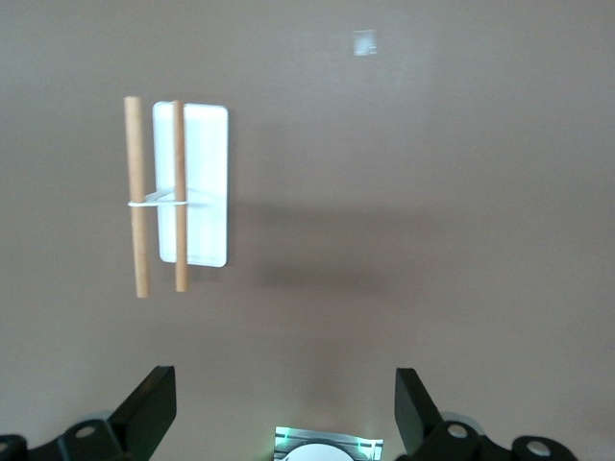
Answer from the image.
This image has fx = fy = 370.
Tell which is farther away: the point at (466, 375) or the point at (552, 200). Use a full sentence.
When the point at (466, 375) and the point at (552, 200) are compared by camera distance, the farther is the point at (466, 375).
Tell which is farther away: the point at (374, 262) or the point at (64, 355). Use a full sentence.
When the point at (374, 262) and the point at (64, 355) are compared by camera distance, the farther is the point at (64, 355).
How far does the point at (466, 375) sit from the point at (524, 273)? No need to be exact. Use a full sentence.
The straight-line distance between the point at (524, 273) and the point at (466, 375) is 0.19 meters.
I want to know how far the point at (240, 254) is from the camera. No need to be exact. Use a full sentence.
Looking through the camera, the point at (240, 254) is about 0.58 meters away.
What is the true 3D distance from the point at (374, 262) to the point at (470, 336)? No need to be exact. Use a full sentence.
The distance separating the point at (374, 262) and the point at (470, 336) is roughly 0.20 meters.
What's the depth of the point at (470, 336) in this frame? No need to be exact. Use a full sentence.
The image puts the point at (470, 336) at a depth of 0.59 meters.
